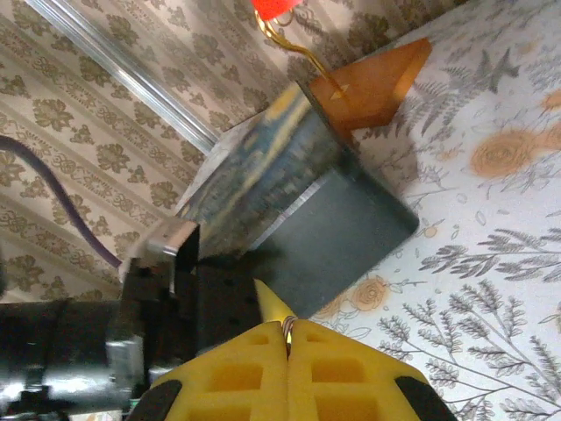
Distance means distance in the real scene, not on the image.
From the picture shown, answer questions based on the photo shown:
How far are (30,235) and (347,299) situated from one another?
63.7 cm

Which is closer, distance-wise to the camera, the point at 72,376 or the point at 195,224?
the point at 72,376

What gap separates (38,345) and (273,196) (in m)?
0.17

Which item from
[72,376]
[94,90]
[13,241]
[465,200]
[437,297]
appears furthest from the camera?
[94,90]

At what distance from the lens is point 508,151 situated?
248 mm

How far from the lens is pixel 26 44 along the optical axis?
0.67m

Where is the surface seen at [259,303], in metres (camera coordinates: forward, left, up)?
(0.191, 0.013, -0.052)

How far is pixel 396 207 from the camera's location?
0.23 meters

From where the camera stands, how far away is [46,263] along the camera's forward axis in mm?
643

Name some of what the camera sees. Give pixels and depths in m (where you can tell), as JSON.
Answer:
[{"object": "thin metal ring", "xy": [287, 327]}, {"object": "box", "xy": [351, 223], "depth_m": 0.226}]

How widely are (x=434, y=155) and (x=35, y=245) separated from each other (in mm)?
695

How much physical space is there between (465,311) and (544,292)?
4.1 centimetres

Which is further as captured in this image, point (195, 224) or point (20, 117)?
point (20, 117)

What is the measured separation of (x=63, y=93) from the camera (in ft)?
2.29

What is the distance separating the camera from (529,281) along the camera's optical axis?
0.19 metres

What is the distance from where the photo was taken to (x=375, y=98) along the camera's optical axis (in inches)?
15.46

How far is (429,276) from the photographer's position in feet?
0.76

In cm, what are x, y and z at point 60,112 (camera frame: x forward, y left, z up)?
(69.1, 45.3, 19.9)
